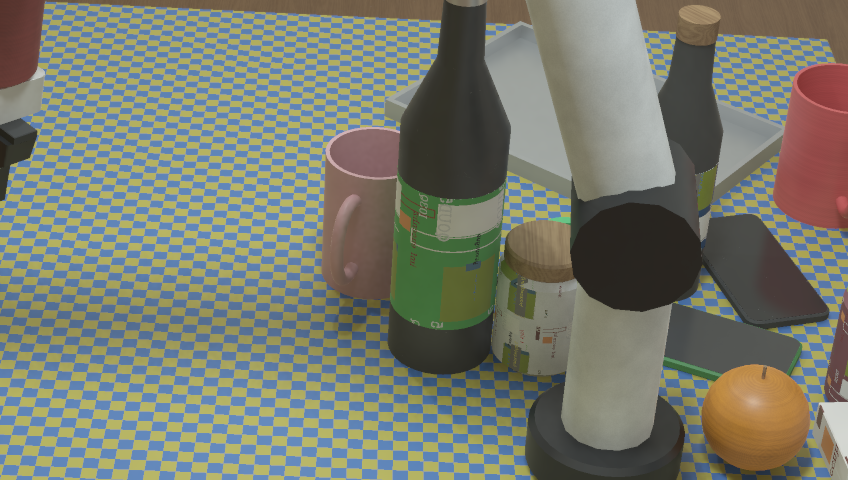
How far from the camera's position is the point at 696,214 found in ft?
4.043

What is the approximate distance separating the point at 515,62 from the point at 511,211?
0.812 ft

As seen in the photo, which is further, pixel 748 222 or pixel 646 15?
pixel 646 15

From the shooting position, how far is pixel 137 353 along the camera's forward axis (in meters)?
1.439

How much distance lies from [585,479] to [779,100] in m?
0.607

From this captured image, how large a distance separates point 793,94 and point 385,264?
369mm

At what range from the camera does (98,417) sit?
1.376 metres

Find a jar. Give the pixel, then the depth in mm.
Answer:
[535, 299], 1399 mm

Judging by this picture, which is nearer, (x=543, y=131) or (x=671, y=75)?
(x=671, y=75)

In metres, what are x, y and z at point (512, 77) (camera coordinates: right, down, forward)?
(0.080, -0.147, 1.805)

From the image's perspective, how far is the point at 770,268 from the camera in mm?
1562

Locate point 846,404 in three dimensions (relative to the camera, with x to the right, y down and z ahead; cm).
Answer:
(29.4, 11.4, 138.9)

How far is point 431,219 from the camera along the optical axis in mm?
1367

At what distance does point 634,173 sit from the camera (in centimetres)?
120.6

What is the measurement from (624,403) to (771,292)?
27.8 cm

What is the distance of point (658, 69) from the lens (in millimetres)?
1839

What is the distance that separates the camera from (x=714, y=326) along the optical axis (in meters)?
1.493
